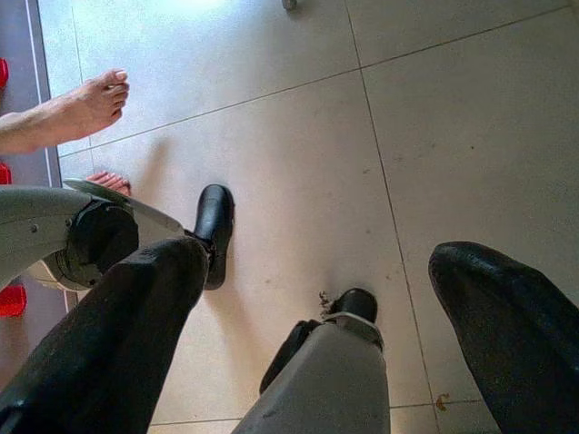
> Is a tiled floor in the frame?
Yes.
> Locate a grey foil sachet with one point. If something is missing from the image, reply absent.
absent
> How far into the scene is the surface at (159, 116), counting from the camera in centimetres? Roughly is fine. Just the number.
73
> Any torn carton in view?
No.
